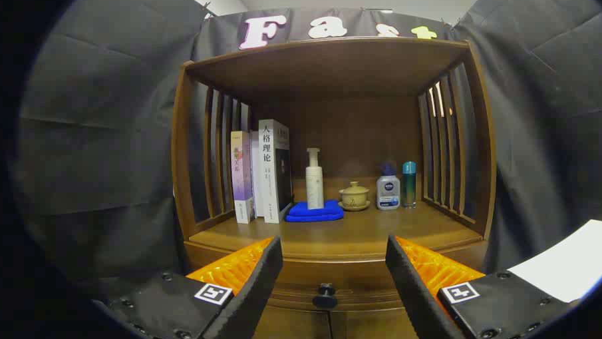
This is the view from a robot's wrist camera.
Say the depth of the small lidded tea bowl near (353,196). Answer in inches. Format: JSON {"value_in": 21.3}
Could you estimate how far the folded blue cloth near (306,215) is from the camera? Answer in inches. Format: JSON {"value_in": 19.4}
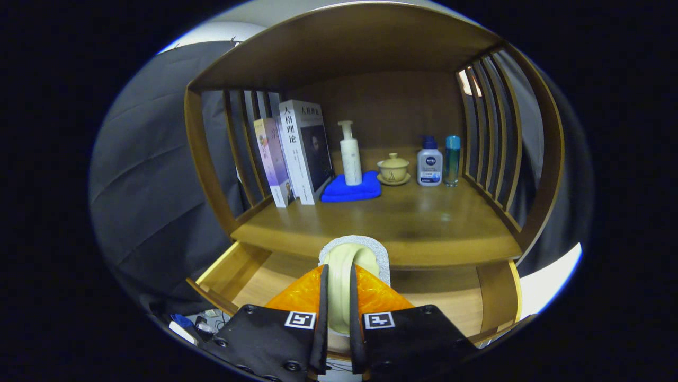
Say the depth of the open drawer near (249,275). Answer in inches. Format: JSON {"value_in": 12.2}
Could you estimate how far the spot at (388,106) is from the camera? Answer in inches. Format: JSON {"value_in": 15.9}
